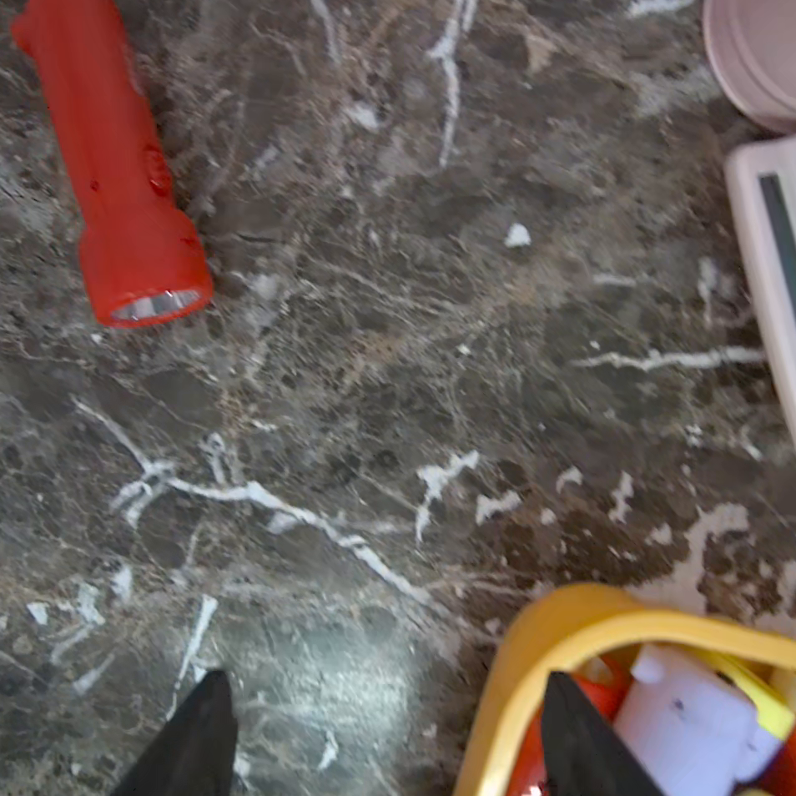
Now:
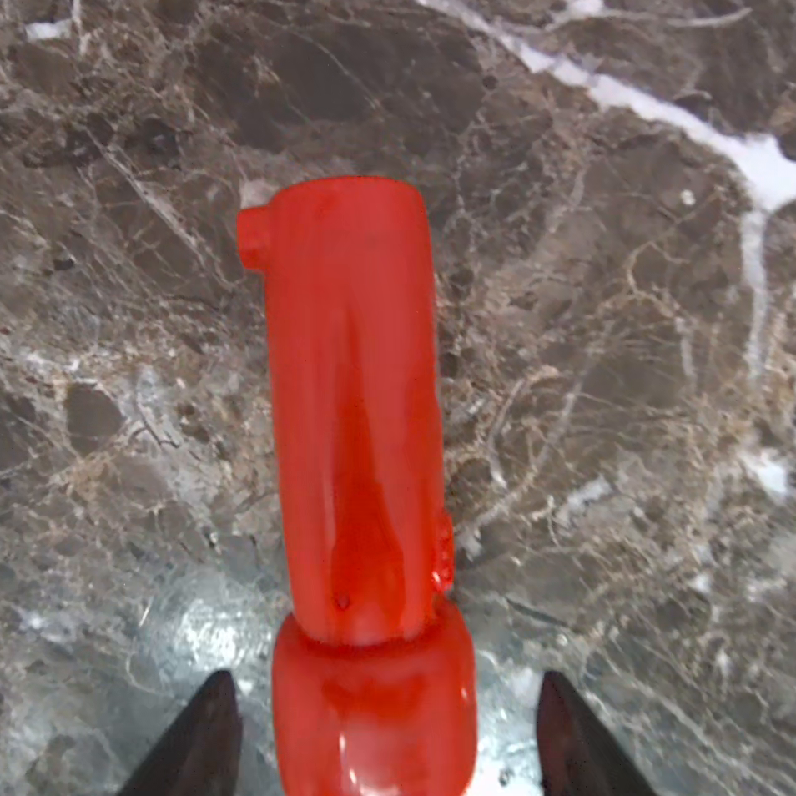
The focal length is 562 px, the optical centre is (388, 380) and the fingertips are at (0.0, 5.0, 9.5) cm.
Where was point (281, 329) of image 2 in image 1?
[43, 69]
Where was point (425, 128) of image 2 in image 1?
out of view
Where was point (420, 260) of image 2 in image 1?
[109, 15]
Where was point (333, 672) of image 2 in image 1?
[102, 230]
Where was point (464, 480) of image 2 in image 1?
[194, 169]
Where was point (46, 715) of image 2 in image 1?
out of view
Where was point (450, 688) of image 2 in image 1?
[175, 233]
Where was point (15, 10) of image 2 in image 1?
out of view
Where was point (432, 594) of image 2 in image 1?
[152, 185]
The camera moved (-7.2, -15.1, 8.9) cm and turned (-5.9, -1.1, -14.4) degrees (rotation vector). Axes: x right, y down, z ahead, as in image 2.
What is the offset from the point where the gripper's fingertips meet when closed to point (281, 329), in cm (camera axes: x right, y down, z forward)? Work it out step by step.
Match in image 1: (43, 69)
Lens distortion: small, but non-square pixels can throw off triangulation
Depth by eye ≈ 11.4 cm
Right of the camera = (x − centre x) × depth ÷ focal length = (281 − 388) × 11.4 ÷ 562 = -2.2 cm
Down from the camera = (y − centre y) × depth ÷ focal length = (329 − 380) × 11.4 ÷ 562 = -1.0 cm
From the fingertips = (right, down, depth) − fingertips = (-2.2, -1.0, 11.4) − (0.0, 5.0, 9.5) = (-2.2, -6.0, 1.9) cm
Between the fingers? no
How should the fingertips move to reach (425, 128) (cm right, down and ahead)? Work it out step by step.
Match in image 1: out of view, so can't triangulate
Depth by eye ≈ 13.5 cm
Right of the camera ≈ 0.9 cm
Down from the camera ≈ -5.7 cm
From the fingertips = (right, down, depth) − fingertips = (0.9, -5.7, 13.5) − (0.0, 5.0, 9.5) = (0.9, -10.7, 4.0) cm
Between the fingers? no
